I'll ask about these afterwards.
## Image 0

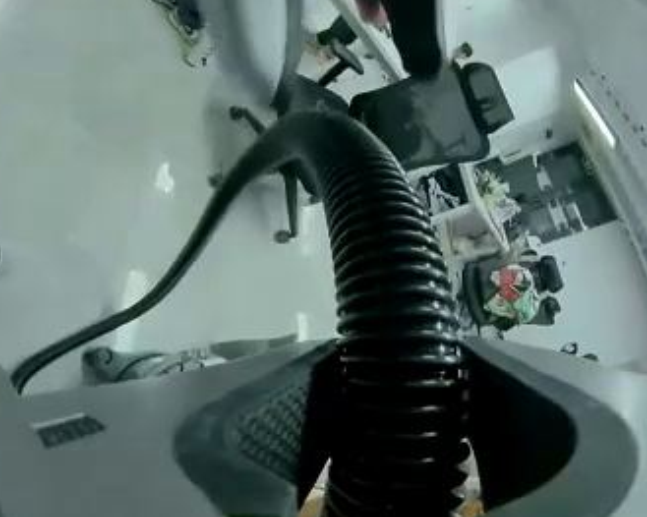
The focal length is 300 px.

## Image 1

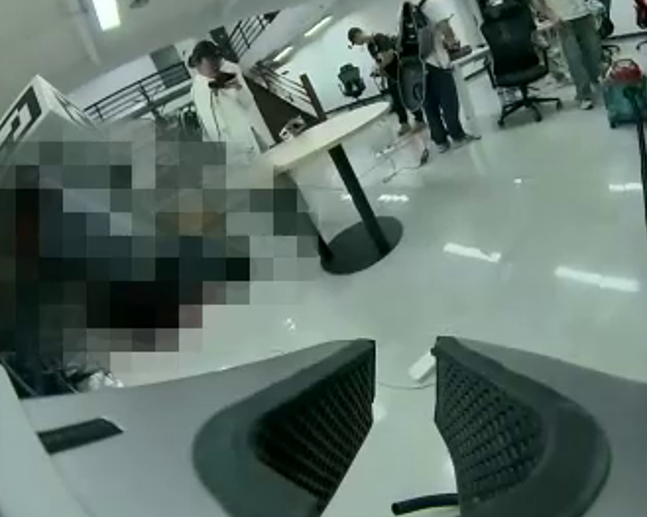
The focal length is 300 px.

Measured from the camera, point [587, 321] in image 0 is 12.1 feet away.
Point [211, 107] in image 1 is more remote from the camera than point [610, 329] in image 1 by 3.5 feet.
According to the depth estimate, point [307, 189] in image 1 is 11.9 feet from the camera.
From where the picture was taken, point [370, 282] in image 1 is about 5.3 feet away.
